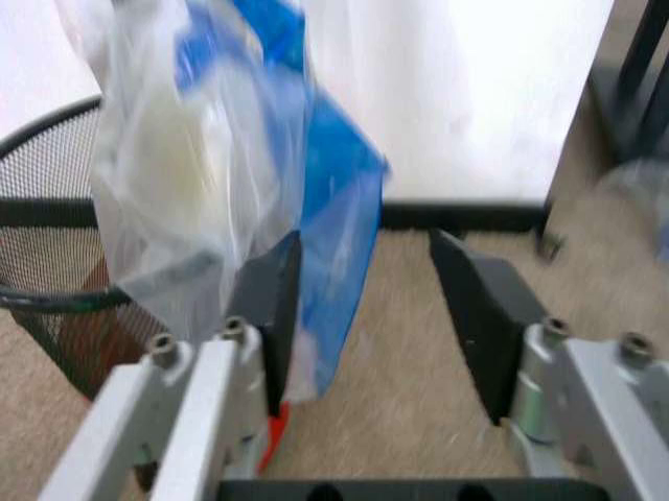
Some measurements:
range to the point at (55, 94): 0.52 m
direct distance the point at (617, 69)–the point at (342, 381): 0.86 m
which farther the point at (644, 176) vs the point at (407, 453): the point at (644, 176)
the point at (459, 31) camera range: 0.46 m
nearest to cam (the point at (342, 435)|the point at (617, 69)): the point at (342, 435)
